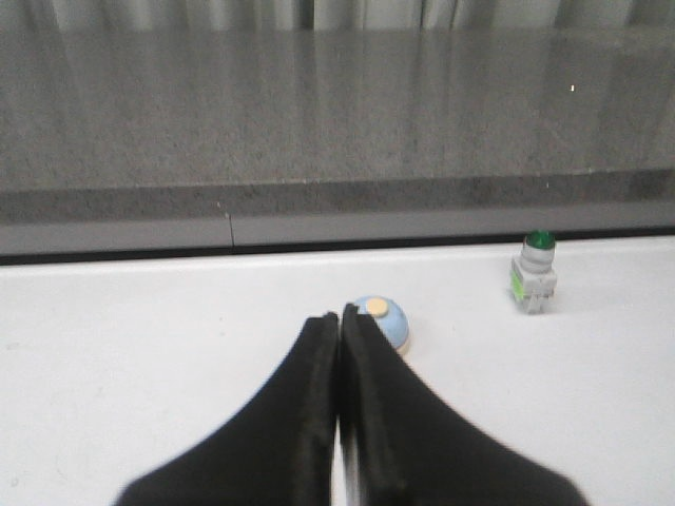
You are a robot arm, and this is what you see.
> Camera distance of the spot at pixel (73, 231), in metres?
About 0.546 m.
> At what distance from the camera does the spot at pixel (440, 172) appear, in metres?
About 0.527 m.
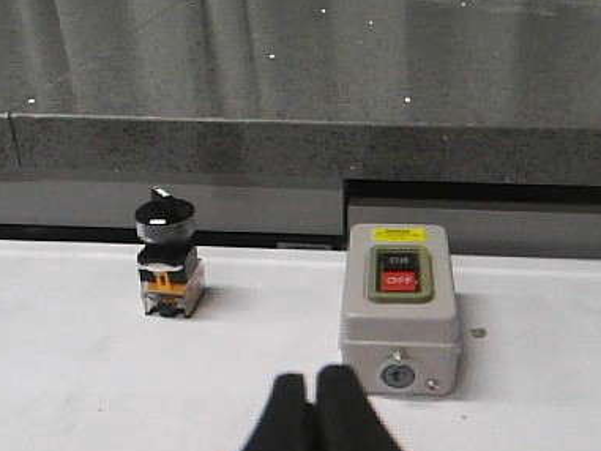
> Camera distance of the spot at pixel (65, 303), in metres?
About 0.485 m.
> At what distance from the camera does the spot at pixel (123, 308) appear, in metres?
About 0.480 m.
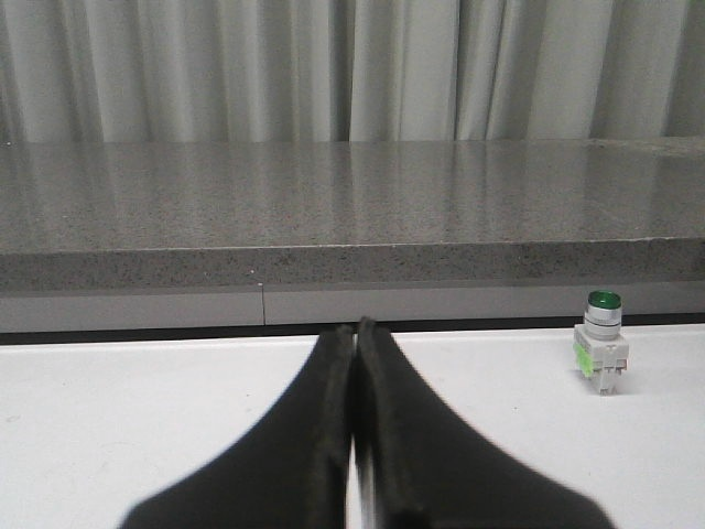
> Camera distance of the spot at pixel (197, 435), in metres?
About 0.405 m.
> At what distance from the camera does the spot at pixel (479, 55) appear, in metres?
About 1.055 m.
